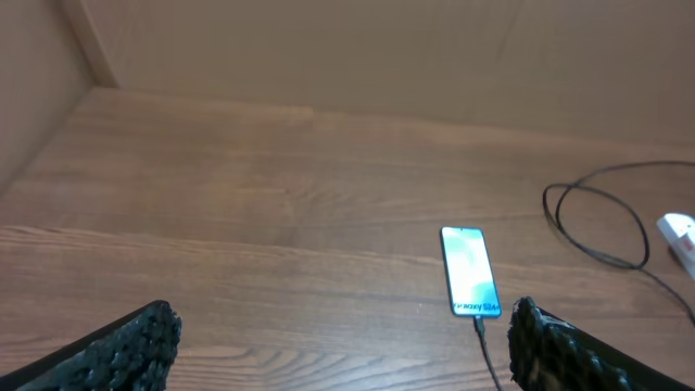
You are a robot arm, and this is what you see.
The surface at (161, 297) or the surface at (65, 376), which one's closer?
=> the surface at (65, 376)
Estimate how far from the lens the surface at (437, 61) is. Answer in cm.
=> 73.0 cm
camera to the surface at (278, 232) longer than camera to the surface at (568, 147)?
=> no
